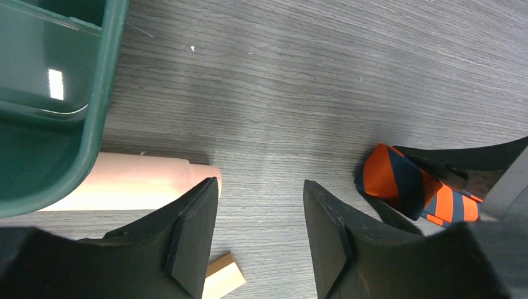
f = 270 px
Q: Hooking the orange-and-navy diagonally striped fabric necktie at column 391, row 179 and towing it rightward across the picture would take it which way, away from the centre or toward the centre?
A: away from the centre
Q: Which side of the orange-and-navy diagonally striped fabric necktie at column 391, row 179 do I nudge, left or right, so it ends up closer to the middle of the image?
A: right
